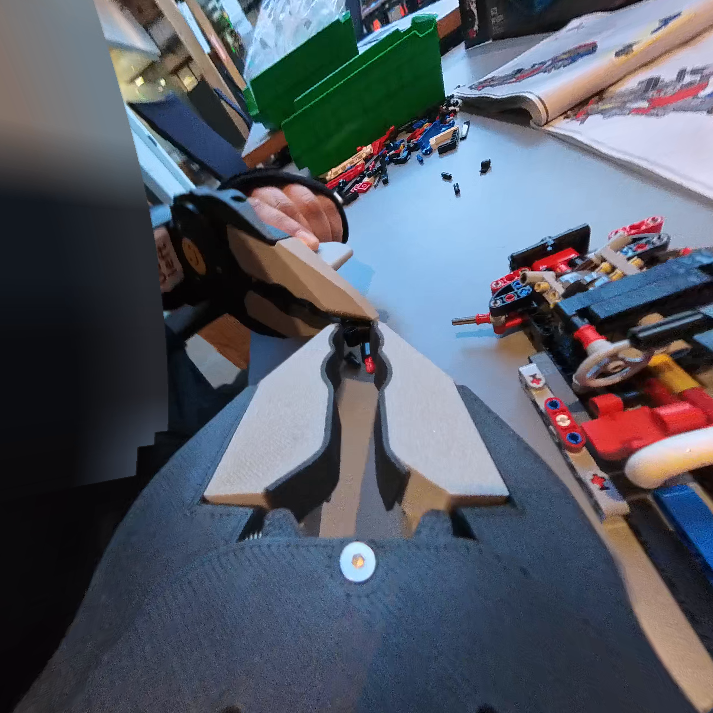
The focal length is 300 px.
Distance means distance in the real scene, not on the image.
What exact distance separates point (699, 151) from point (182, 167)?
21.077 feet

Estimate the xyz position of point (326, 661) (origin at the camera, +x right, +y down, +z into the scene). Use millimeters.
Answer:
(-4, 41, 40)

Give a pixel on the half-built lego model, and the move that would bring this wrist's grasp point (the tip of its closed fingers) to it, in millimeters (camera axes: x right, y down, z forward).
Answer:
[617,347], offset (85, 11, -55)

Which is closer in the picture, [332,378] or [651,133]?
[332,378]

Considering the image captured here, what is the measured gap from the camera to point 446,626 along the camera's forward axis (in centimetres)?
4.3

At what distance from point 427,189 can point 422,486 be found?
0.372m

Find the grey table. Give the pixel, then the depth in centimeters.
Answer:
[443,239], 28.1 centimeters

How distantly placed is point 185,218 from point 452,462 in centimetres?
20.9

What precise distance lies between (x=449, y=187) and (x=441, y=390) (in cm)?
32.0

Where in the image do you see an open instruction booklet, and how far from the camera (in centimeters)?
(617, 88), 28.8 centimeters

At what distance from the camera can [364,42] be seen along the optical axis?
1.176 m

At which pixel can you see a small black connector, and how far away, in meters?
(353, 334), 0.152 meters

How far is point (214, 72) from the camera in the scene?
13.169 ft

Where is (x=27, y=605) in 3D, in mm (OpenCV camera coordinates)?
(-179, 136, 163)

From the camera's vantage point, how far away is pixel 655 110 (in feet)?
0.799

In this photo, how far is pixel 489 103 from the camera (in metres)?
0.390

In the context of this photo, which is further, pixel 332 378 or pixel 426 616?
pixel 332 378

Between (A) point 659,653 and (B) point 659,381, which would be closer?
(A) point 659,653

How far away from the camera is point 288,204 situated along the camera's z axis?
19.5 centimetres

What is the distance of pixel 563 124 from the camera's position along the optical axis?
0.295 metres

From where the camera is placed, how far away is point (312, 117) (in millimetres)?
512
